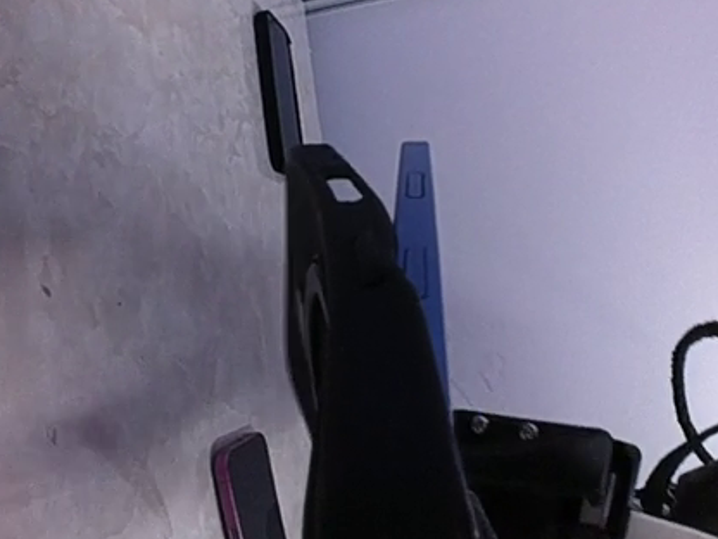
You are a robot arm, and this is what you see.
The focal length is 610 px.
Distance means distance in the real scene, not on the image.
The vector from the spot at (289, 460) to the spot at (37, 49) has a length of 33 cm.
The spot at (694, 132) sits 74 cm from the camera.
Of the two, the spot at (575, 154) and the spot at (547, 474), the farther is the spot at (575, 154).
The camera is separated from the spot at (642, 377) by 76 cm.
